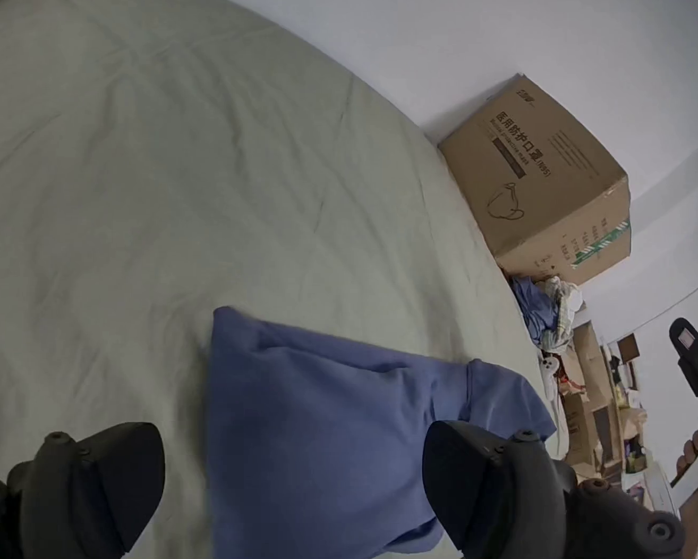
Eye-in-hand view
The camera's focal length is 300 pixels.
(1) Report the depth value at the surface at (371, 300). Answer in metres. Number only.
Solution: 0.294
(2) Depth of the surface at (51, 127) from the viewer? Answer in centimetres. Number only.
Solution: 12.8
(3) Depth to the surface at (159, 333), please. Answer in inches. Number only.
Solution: 5.5
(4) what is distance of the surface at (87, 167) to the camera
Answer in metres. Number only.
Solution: 0.144
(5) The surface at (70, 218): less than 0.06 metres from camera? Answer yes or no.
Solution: no
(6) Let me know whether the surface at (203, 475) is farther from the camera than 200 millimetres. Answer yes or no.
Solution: no
